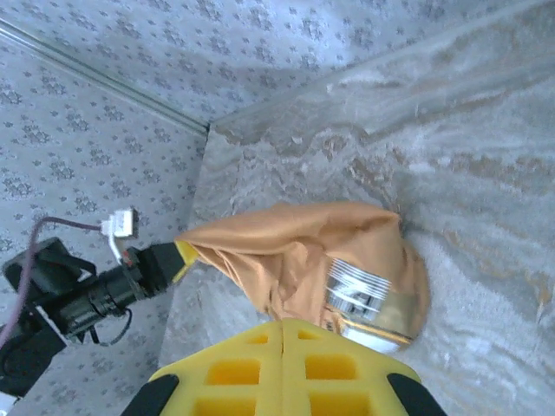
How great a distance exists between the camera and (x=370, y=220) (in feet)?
1.46

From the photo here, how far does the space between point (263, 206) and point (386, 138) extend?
0.27 m

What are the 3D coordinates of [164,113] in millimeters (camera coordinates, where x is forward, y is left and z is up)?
(894, 303, 251)

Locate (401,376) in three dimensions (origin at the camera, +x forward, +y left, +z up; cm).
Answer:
(6.3, -2.3, -3.1)

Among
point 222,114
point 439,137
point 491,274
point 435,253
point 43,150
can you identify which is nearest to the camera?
point 491,274

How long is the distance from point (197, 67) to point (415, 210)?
1.758 ft

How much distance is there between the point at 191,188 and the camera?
0.95 metres

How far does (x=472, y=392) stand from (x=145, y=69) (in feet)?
2.69

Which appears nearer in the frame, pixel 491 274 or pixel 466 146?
pixel 491 274

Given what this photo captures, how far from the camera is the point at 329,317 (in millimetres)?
420

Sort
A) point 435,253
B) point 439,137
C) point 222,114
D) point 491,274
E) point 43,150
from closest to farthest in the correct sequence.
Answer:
point 491,274 < point 435,253 < point 439,137 < point 43,150 < point 222,114

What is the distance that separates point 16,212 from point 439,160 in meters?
0.77

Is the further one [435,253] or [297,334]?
[435,253]

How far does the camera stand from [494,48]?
43.7 cm

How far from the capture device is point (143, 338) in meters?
0.84

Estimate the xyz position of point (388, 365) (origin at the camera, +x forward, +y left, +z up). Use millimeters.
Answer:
(67, -22, -31)

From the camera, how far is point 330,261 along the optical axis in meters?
0.43

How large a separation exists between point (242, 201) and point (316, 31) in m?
0.35

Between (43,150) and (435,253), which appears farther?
(43,150)

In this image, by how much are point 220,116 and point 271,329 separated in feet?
2.92

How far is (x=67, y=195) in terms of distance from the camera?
73.4 cm

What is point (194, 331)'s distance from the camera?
719 mm

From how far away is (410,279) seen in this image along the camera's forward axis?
40.1cm
